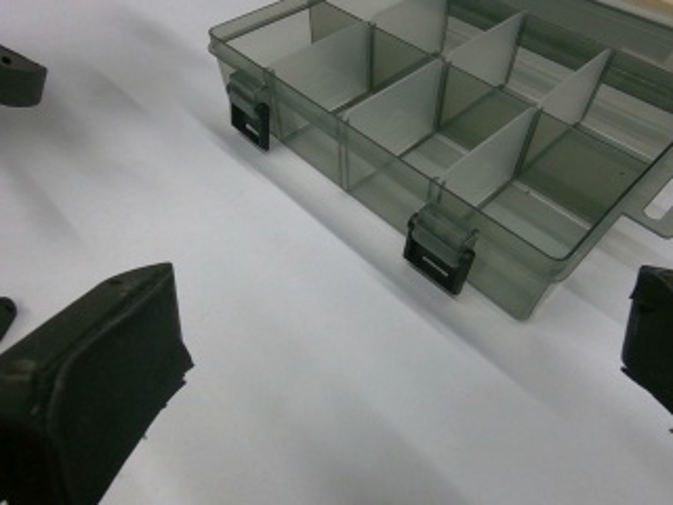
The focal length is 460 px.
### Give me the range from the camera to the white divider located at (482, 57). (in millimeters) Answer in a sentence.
It's 229mm away.

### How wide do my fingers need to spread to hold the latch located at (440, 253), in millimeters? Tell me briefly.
Probably around 26mm.

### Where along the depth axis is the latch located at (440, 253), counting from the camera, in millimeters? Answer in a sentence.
The depth is 162mm.

